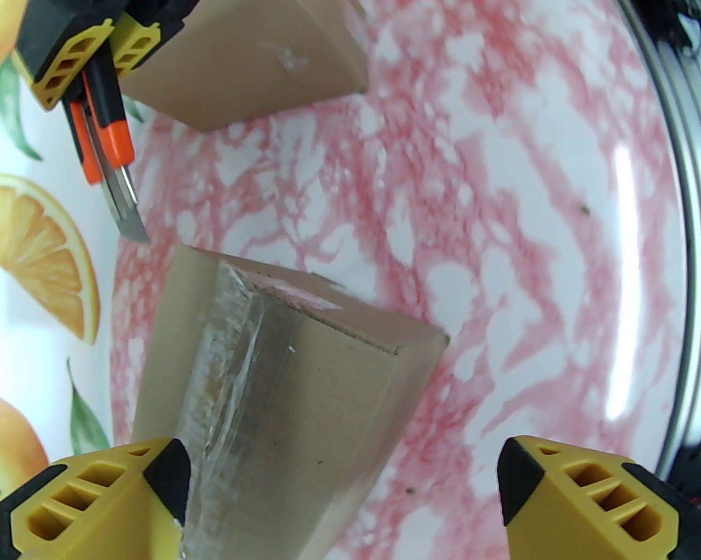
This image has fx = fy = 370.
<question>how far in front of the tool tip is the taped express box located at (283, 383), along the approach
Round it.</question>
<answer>approx. 6 centimeters</answer>
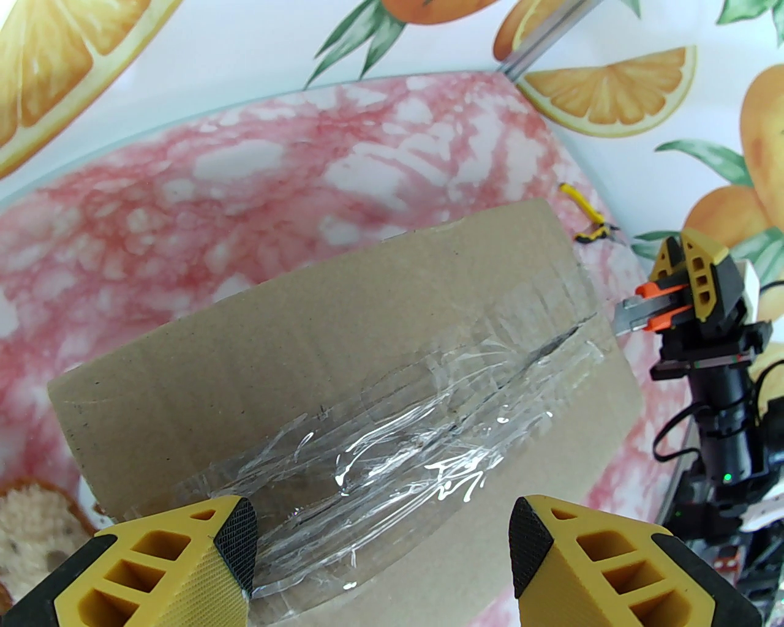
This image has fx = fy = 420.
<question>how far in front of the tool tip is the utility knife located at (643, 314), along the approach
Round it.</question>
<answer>approx. 12 centimeters</answer>
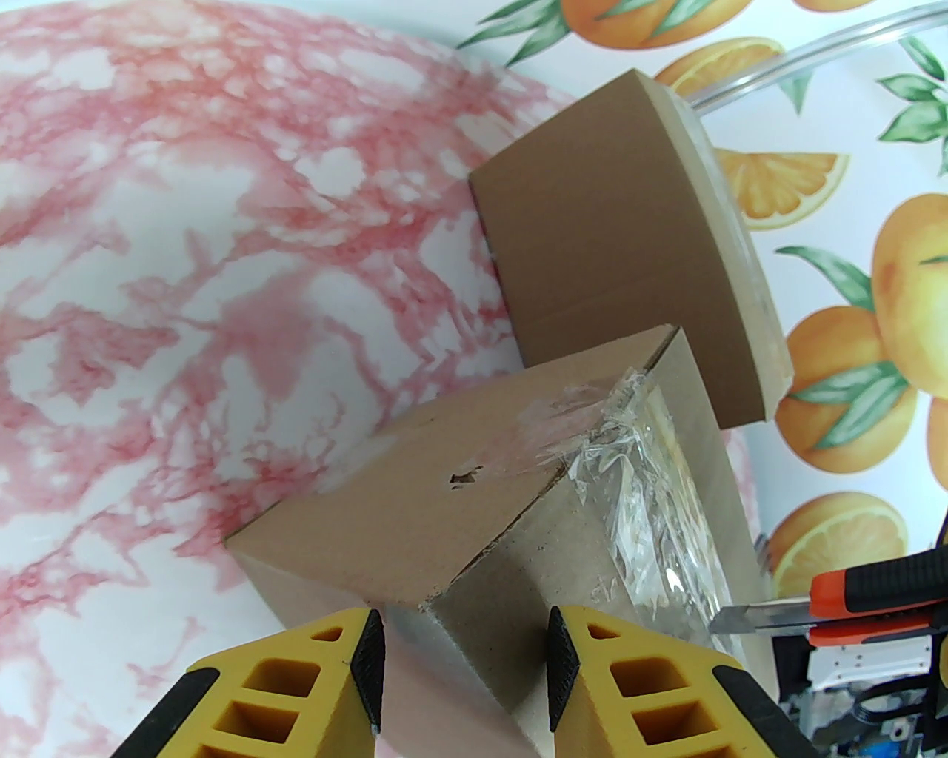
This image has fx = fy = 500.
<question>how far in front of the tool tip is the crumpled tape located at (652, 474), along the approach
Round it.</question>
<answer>approx. 3 centimeters</answer>
